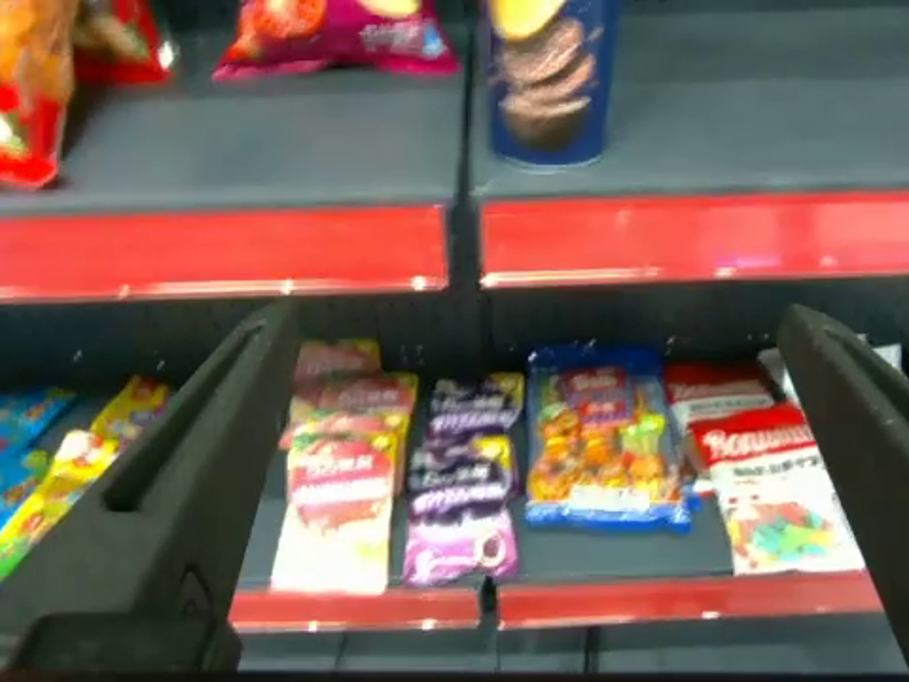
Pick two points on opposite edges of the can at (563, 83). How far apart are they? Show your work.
Actual span ≈ 5.9 cm
Opposite edges: (487, 83), (610, 83)
Span in pixels = 610 - 487 = 123 px
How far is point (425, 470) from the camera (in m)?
0.649
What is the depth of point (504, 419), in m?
0.685
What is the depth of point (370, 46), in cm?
41.3
